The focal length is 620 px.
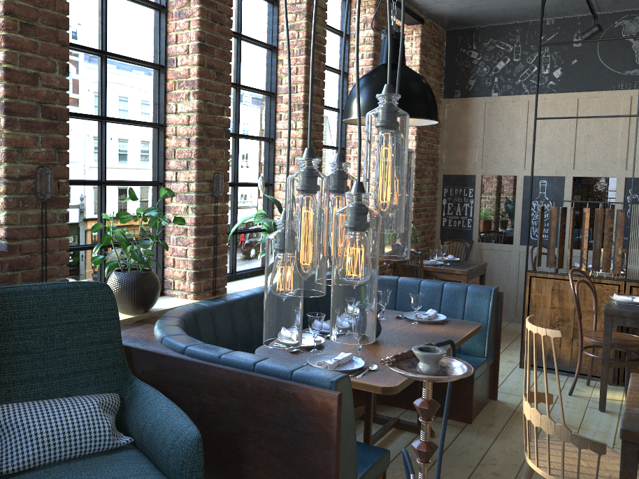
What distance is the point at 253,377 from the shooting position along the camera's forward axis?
2.36 m

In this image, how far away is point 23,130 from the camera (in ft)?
8.14

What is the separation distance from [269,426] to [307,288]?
1.39m

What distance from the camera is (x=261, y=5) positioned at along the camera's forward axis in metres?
4.44

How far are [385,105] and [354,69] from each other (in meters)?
4.70

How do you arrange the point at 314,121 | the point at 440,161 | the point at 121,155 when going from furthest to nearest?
1. the point at 440,161
2. the point at 314,121
3. the point at 121,155

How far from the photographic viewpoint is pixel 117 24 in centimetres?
325

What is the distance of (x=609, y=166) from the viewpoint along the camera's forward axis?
6558 millimetres

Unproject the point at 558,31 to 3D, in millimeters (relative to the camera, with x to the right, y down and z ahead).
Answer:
(2514, -2201, 6701)

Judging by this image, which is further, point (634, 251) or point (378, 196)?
point (634, 251)

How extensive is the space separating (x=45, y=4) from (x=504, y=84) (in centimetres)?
555

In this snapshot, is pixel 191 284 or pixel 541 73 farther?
pixel 541 73

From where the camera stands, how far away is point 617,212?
4.96 meters

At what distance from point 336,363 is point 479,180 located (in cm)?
477

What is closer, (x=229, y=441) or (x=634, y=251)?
(x=229, y=441)

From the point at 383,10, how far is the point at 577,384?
141 inches

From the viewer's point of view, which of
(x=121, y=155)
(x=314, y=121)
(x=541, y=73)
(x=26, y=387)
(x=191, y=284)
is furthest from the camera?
(x=541, y=73)

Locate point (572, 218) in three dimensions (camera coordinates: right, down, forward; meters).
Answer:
(2.01, -0.17, 5.09)

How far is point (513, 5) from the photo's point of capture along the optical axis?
625cm

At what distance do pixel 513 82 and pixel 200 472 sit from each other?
19.8ft

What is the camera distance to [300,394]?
2267mm

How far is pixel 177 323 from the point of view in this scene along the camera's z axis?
9.82 feet

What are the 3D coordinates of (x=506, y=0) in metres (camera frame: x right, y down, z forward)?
(1.80, -2.32, 6.08)
